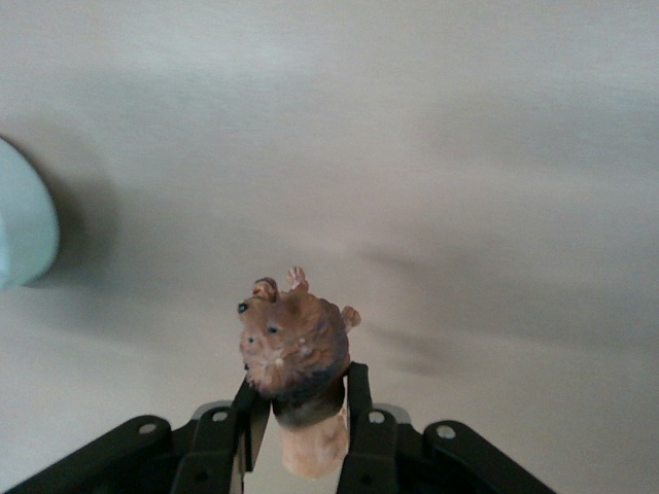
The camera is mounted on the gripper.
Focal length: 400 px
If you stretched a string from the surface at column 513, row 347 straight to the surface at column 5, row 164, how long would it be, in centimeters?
about 33.3 centimeters
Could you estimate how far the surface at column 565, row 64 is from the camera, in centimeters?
about 17.8 centimeters
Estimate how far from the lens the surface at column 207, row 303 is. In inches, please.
about 10.7 inches
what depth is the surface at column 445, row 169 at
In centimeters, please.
about 20.6 centimeters
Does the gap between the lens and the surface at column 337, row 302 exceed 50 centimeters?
no
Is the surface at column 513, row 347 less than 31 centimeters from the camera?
yes
